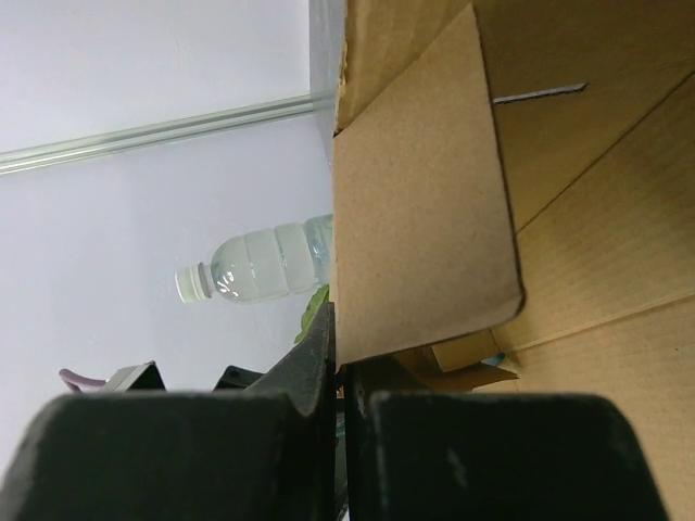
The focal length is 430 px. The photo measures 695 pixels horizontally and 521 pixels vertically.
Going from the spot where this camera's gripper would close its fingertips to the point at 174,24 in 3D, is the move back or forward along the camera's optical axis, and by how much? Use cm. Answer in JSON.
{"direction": "forward", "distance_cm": 46.6}

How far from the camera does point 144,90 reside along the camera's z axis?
2.428ft

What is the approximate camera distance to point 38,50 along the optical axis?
60.2 cm

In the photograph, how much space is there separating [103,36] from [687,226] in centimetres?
73.0

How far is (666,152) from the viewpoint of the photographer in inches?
5.01

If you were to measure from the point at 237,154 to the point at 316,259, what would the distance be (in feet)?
1.895

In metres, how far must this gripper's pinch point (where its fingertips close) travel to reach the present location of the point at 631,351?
0.107

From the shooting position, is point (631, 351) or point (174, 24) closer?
point (631, 351)

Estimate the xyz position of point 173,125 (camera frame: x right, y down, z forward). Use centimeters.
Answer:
(-34.5, -27.2, 84.5)

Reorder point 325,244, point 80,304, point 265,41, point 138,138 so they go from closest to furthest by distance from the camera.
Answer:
point 325,244, point 265,41, point 80,304, point 138,138

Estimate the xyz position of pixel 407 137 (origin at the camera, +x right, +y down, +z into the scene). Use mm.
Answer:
(12, -24, 83)

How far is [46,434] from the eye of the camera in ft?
0.105

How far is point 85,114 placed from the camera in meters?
0.763

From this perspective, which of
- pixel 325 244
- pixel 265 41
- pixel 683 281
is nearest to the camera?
pixel 683 281

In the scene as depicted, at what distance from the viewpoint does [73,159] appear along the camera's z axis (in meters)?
0.833

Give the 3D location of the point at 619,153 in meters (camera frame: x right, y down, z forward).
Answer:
(0.092, -0.036, 0.141)

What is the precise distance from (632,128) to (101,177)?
36.02 inches

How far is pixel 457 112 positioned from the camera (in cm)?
7.4

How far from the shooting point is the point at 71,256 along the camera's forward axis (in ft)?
2.630

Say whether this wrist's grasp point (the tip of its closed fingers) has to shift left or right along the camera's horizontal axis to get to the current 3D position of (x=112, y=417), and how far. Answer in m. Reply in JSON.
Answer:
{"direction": "left", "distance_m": 0.016}

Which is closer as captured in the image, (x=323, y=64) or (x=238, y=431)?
(x=238, y=431)

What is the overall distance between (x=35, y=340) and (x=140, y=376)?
2.198 feet

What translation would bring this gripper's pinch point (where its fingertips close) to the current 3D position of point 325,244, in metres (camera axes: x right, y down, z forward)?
(-0.015, -0.032, 0.211)

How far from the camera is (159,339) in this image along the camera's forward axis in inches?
30.85

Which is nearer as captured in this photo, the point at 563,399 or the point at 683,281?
the point at 563,399

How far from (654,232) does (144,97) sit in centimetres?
82.3
